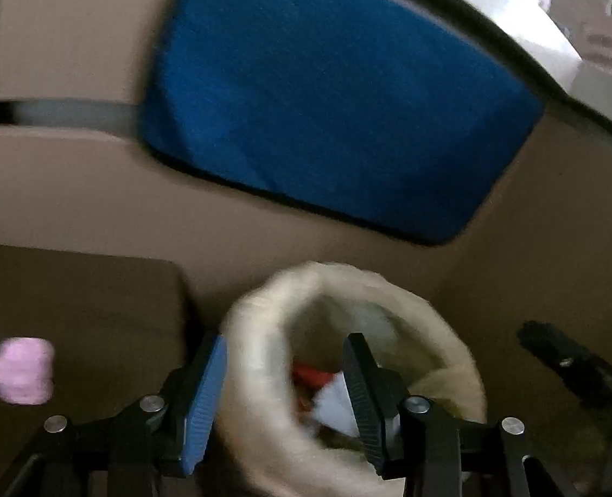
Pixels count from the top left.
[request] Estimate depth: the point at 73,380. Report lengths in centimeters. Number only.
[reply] 17.0
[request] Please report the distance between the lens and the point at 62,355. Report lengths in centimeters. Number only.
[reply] 18.0
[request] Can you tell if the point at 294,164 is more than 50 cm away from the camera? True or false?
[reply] False.
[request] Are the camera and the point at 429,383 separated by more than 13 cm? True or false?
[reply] True.
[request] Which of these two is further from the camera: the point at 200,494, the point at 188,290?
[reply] point at 188,290
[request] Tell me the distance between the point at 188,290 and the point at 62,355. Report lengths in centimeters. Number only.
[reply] 15.7
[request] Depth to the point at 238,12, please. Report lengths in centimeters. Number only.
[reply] 17.3
